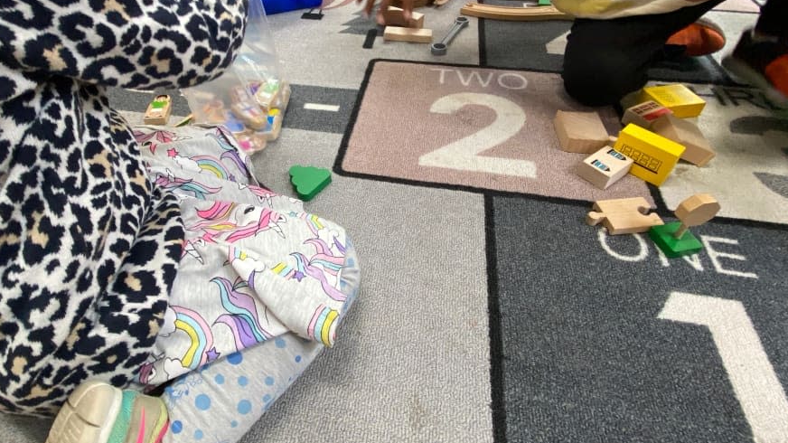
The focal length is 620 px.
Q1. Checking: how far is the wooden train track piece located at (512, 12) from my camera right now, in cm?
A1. 105.9

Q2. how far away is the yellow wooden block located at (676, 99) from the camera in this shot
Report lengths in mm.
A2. 762

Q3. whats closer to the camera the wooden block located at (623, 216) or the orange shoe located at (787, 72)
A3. wooden block

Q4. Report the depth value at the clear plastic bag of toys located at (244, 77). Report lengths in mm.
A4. 806

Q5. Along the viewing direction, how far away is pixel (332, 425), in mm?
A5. 522

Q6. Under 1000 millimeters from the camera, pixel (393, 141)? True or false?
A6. true

